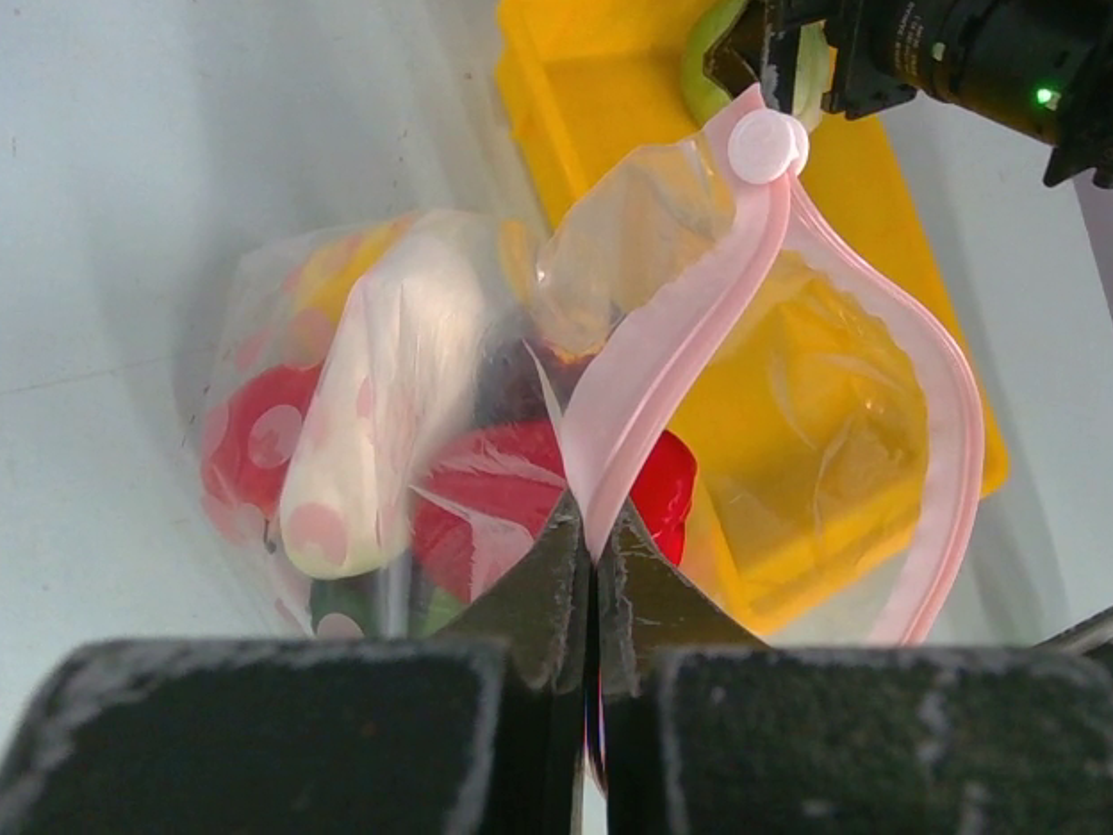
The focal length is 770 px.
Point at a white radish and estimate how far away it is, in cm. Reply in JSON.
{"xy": [382, 409], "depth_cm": 25.7}
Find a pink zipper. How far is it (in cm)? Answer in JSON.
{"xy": [684, 336], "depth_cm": 13.5}
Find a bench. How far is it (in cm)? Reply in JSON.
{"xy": [25, 247], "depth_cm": 34.0}
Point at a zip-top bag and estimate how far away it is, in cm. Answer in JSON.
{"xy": [853, 409], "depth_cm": 54.1}
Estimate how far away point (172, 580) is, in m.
0.344
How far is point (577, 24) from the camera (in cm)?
44.9
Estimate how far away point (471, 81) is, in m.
0.453
